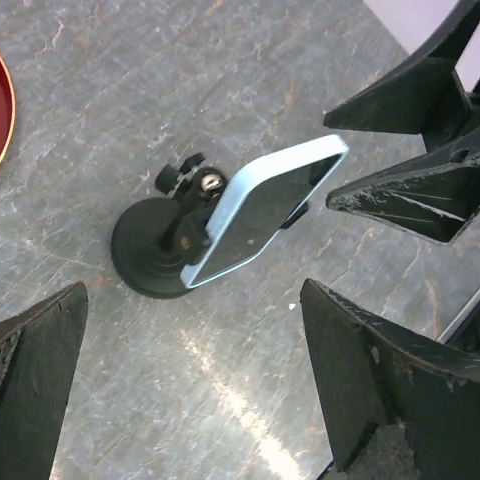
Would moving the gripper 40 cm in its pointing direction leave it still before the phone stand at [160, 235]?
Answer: no
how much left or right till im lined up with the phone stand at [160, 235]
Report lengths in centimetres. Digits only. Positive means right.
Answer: -3.8
